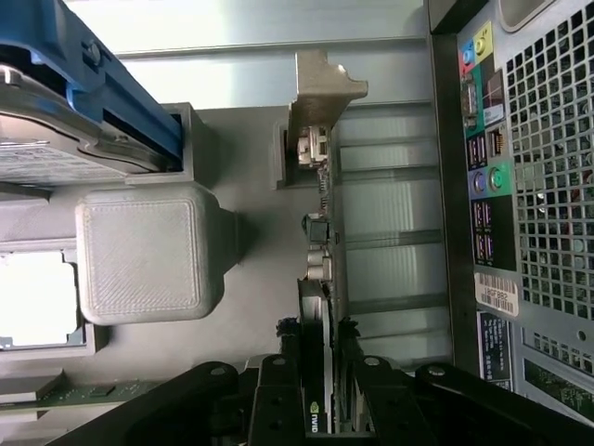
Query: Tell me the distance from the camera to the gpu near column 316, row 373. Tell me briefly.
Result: Roughly 136 mm from the viewpoint.
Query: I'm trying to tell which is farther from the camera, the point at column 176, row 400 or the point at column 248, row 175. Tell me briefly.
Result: the point at column 248, row 175
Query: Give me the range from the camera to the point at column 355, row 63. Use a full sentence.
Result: The camera is 221 mm from the point at column 355, row 63.
